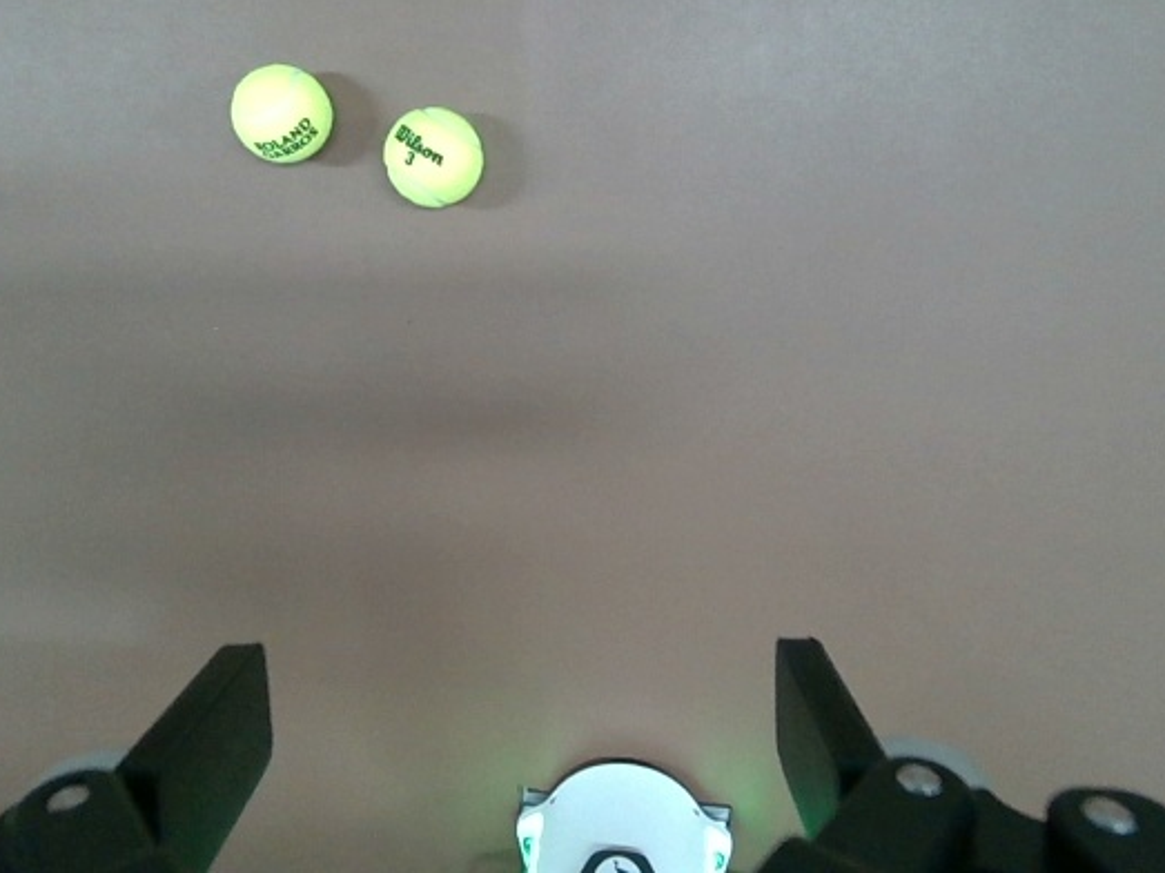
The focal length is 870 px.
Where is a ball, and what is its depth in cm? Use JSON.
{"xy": [279, 114], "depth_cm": 58.6}
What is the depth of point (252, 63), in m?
0.64
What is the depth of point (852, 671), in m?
0.71
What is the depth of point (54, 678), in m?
0.79
